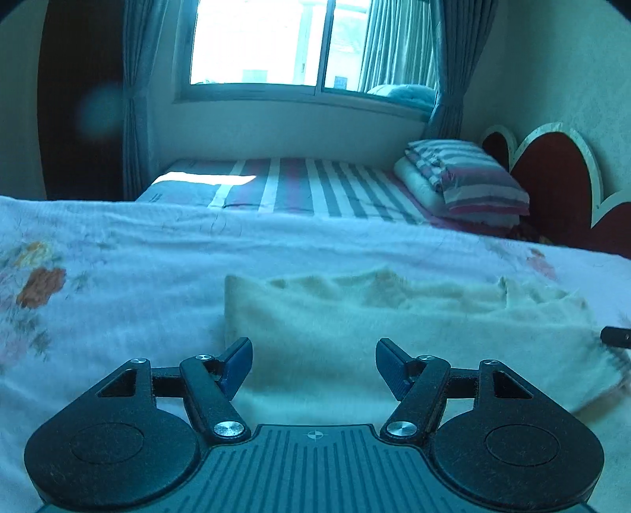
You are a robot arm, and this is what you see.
- Let me know the depth of the floral blanket near (118, 308). (in metres)
- 0.197 metres
- Check if the cream knit garment near (355, 323) is closer to camera than the spot at pixel (243, 266).
- yes
- How long would a straight line from the floral blanket near (118, 308) to the spot at pixel (325, 394) be in metres?
- 0.172 metres
- What distance is the spot at pixel (325, 394) from the camera at in metres?
- 0.164 metres
- The spot at pixel (290, 339): more than 0.08 metres from the lens or not?
- yes
- the depth at the spot at pixel (141, 303) in metres?
- 0.206 metres
- Measure how far the spot at pixel (243, 266) and the spot at pixel (141, 303) are from each other. (in metres)
- 0.098 metres
- Of the two, the spot at pixel (385, 286) and the spot at pixel (101, 72), which is closest to the camera?
- the spot at pixel (385, 286)
